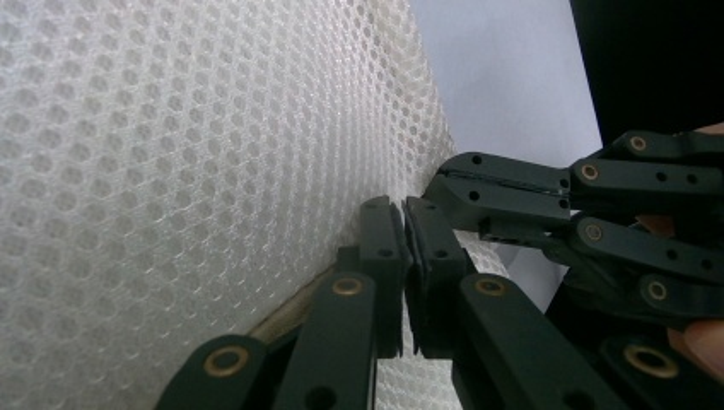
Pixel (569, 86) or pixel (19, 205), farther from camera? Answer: I'd go with pixel (569, 86).
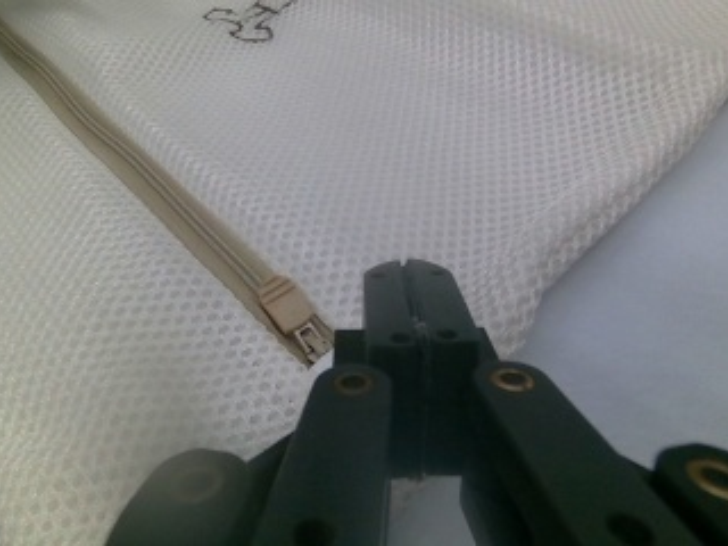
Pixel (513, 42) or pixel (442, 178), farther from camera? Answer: I'd go with pixel (513, 42).
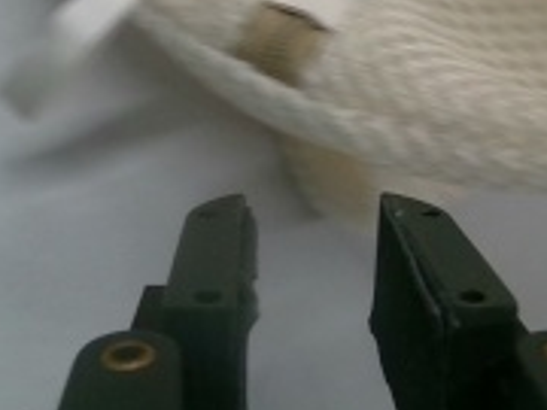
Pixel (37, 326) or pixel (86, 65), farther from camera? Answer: I'd go with pixel (86, 65).
